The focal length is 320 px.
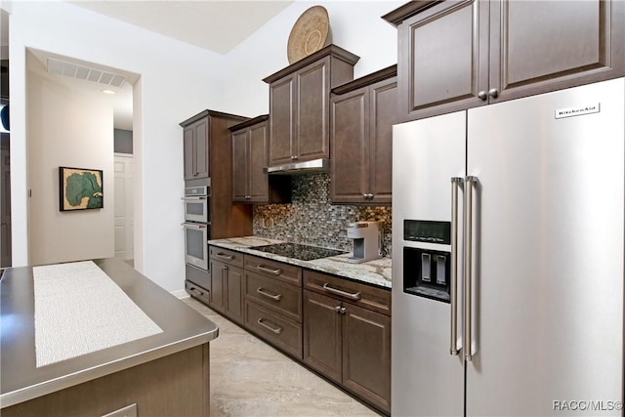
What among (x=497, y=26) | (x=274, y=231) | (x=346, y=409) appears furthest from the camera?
(x=274, y=231)

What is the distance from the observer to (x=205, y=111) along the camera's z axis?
12.0 feet

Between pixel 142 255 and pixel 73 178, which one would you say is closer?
pixel 142 255

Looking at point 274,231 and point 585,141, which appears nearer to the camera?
point 585,141

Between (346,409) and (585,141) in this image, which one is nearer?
(585,141)

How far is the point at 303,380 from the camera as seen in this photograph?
2277mm

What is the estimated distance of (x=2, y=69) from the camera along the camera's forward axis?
4.08 m

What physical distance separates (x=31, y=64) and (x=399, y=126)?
174 inches

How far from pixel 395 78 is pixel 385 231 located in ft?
3.69

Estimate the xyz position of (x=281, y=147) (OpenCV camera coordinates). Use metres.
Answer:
(-0.29, -0.57, 2.96)

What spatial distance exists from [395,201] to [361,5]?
200cm

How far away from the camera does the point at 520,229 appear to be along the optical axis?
1.26 metres

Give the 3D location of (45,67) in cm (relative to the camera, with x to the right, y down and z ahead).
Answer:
(-320, -168, 378)

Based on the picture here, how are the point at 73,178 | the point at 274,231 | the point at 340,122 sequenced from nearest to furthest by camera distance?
the point at 340,122 → the point at 274,231 → the point at 73,178

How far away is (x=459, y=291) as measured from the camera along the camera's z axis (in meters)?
1.41

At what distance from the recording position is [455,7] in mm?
1498

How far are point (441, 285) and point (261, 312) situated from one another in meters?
1.76

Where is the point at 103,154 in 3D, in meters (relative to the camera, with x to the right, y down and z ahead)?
(-3.61, -0.93, 5.44)

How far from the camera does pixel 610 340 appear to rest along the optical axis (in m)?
1.08

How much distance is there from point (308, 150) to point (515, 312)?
6.10 feet

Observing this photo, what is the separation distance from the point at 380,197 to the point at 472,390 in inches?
45.9

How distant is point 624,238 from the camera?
3.46 feet

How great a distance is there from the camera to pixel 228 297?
3316 mm
